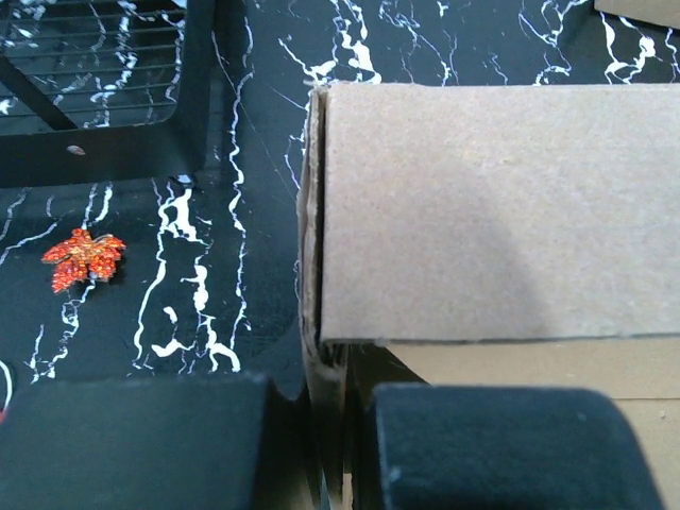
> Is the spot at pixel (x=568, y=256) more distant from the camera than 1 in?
Yep
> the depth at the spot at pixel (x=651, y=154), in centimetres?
Its depth is about 7.3 cm.
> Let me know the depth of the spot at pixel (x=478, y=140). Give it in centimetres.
7.4 cm, roughly.
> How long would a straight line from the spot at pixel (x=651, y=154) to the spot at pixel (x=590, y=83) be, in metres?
0.287 m or so.
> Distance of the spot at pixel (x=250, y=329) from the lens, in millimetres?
Around 241 mm.
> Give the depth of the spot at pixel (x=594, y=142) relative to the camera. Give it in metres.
Around 0.074 m.
